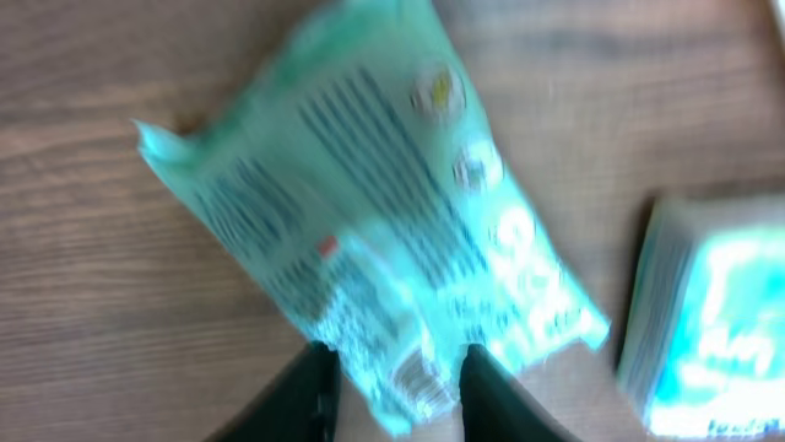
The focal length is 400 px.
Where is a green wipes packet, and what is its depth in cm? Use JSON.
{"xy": [345, 179], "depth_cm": 9.2}
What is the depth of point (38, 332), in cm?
14.6
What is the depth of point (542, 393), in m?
0.153
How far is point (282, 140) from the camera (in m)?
0.087
